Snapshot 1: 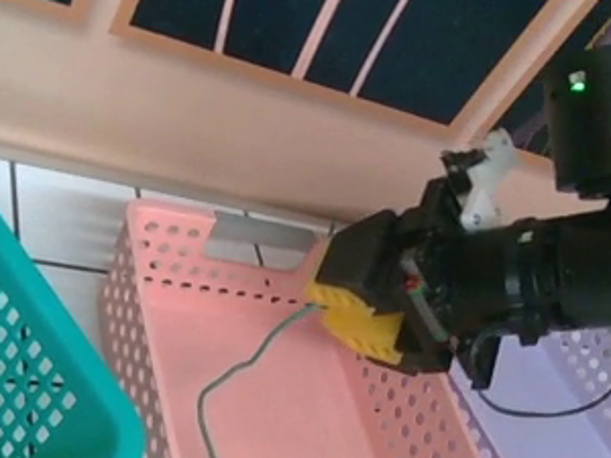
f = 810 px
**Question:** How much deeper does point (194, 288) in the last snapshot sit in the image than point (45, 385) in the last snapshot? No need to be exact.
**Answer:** 19 cm

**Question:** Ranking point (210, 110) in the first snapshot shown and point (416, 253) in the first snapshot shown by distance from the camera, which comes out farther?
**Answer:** point (210, 110) in the first snapshot shown

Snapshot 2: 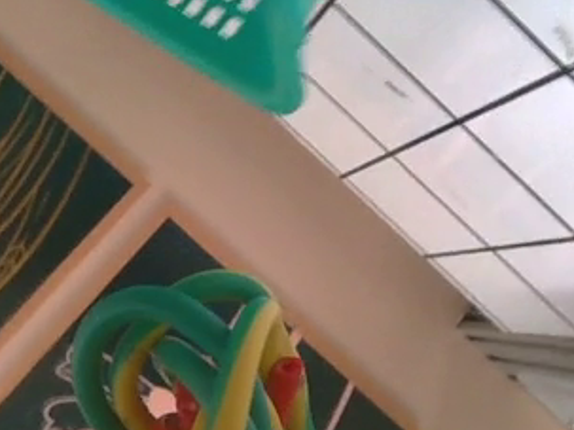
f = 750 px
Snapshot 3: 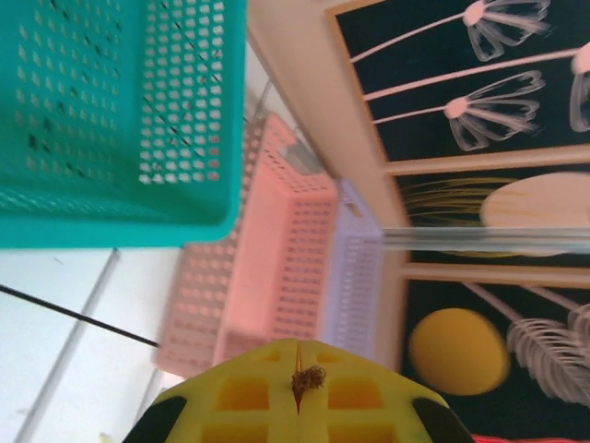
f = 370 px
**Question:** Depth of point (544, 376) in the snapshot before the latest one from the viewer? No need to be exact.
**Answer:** 67 cm

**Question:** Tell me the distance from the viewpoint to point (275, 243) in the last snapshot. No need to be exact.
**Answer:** 55 cm

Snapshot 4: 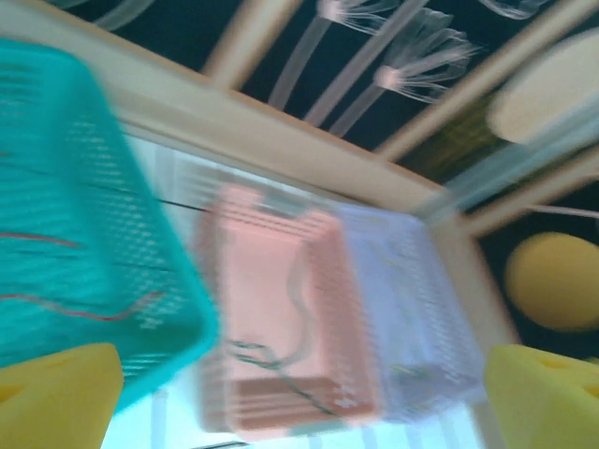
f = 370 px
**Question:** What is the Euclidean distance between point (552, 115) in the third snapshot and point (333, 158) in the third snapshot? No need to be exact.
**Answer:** 37 cm

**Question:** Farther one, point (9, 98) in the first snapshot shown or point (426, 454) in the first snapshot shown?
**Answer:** point (9, 98) in the first snapshot shown

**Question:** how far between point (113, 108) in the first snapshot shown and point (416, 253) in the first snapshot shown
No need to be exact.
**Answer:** 32 cm

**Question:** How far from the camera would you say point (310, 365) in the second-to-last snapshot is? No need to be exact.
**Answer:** 7 cm

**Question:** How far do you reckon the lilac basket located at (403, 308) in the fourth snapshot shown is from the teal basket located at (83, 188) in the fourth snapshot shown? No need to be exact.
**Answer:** 57 cm

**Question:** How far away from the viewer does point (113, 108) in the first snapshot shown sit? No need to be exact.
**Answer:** 63 cm

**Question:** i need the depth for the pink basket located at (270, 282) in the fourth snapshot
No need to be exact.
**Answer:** 55 cm

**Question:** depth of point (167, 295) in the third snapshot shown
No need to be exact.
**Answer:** 37 cm

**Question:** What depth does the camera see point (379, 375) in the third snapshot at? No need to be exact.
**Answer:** 7 cm

